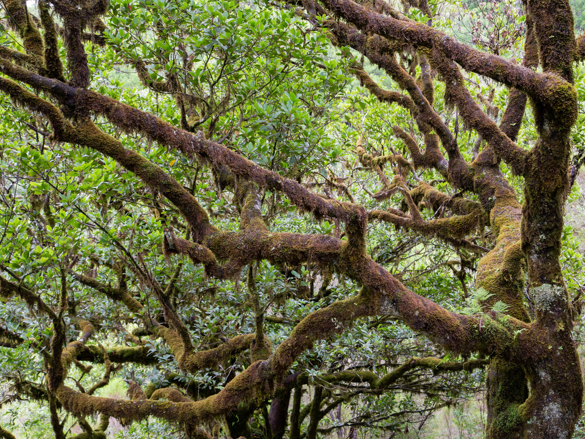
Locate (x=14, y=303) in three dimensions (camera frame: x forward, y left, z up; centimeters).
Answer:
(599, 399, -120)

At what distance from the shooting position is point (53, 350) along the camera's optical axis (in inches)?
182

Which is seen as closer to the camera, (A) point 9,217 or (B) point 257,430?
(A) point 9,217

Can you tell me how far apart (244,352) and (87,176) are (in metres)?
2.98

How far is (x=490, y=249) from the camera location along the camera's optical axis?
6.51m

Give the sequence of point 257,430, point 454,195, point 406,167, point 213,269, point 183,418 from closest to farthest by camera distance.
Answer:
1. point 213,269
2. point 183,418
3. point 454,195
4. point 406,167
5. point 257,430

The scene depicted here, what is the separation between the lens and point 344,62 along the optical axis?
5361 mm

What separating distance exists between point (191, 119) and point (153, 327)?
280cm

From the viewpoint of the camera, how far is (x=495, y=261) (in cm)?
469

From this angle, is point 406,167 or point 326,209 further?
point 406,167

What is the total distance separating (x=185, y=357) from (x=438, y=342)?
290 centimetres

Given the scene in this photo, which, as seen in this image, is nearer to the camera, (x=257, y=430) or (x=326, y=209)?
(x=326, y=209)

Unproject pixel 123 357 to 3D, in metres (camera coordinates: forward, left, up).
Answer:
(6.89, 2.81, -2.30)

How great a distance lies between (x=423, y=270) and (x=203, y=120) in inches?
216

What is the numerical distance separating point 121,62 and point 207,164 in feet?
9.11

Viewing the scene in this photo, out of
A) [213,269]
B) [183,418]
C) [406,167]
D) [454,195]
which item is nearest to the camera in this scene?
[213,269]

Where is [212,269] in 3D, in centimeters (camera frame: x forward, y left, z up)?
(334, 65, -41)

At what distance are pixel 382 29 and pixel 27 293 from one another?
4.50 meters

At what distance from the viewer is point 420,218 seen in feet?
18.9

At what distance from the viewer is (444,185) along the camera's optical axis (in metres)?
7.79

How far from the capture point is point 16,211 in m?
5.32

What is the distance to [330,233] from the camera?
5.75m

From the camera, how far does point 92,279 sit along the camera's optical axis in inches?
235
